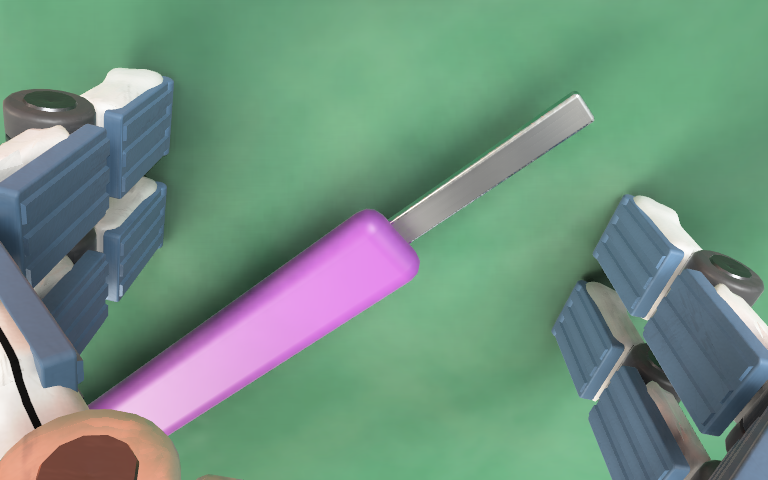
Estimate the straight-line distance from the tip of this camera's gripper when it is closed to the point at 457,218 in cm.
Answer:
2.0

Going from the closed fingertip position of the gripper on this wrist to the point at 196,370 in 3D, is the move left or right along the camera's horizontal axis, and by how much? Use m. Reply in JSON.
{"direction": "left", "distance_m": 0.050}

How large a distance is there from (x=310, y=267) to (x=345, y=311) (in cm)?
1.5

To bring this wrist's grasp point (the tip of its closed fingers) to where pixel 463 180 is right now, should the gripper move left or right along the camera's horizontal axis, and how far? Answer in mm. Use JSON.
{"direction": "right", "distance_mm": 18}

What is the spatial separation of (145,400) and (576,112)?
13.4cm

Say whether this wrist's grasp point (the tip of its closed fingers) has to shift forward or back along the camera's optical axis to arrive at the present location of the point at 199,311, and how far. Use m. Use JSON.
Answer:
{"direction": "forward", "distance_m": 0.020}

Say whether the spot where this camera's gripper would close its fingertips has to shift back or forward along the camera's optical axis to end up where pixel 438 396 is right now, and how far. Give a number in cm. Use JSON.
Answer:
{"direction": "forward", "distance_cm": 3.7}

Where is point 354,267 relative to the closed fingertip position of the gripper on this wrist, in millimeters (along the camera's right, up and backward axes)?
(-7, -10, 15)

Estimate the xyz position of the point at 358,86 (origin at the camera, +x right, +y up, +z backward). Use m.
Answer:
(-0.006, 0.036, -0.134)

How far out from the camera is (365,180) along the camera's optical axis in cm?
14.6

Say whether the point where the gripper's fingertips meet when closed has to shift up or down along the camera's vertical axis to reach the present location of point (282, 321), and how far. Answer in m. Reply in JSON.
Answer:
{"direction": "down", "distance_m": 0.024}

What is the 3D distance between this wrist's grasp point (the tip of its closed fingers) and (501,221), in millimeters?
31

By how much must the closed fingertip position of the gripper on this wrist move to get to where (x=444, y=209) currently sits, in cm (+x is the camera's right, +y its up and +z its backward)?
(1.4, 0.3, 1.6)

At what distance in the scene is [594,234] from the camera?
15.4 cm

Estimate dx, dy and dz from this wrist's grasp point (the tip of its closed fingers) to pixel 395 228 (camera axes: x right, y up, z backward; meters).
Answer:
(0.002, -0.001, 0.014)

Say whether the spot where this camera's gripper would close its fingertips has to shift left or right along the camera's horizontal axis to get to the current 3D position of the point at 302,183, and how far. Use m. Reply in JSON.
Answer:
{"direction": "left", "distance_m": 0.021}

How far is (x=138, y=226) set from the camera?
0.13 metres

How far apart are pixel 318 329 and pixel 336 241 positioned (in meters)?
0.03

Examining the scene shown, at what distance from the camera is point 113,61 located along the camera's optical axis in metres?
0.13

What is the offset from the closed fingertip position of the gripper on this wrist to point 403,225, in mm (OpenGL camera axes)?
(4, 0, 14)
